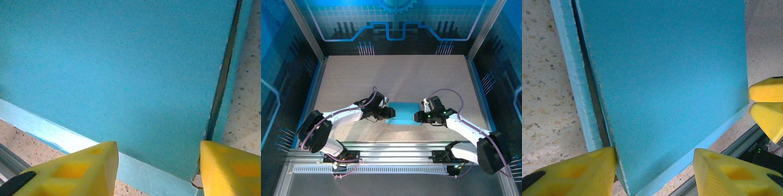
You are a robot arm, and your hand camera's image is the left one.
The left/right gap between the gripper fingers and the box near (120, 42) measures 0.9 inches to the left.
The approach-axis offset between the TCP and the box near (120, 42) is 1.9 inches.
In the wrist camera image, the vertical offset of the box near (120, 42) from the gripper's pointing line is 1.5 inches up.
